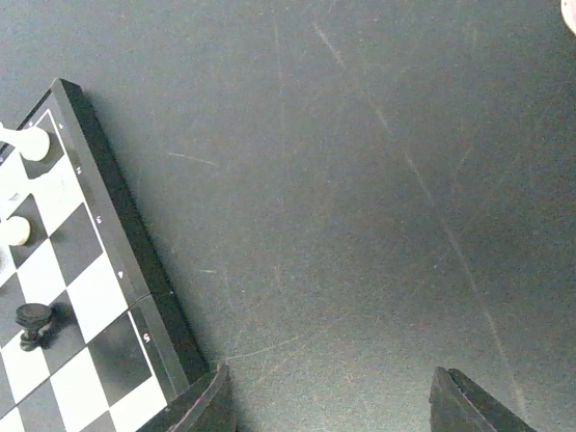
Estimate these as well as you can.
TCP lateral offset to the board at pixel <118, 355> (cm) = 9.5 left
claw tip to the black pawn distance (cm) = 17.3
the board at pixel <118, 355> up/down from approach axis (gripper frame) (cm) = 5.1 down
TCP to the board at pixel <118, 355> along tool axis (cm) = 7.0
